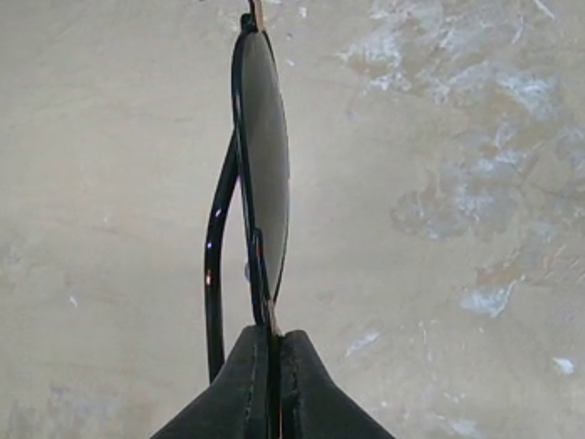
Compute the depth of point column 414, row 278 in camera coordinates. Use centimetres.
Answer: 33.9
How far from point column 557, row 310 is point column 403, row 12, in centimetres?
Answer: 16.3
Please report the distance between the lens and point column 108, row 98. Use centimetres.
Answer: 39.9
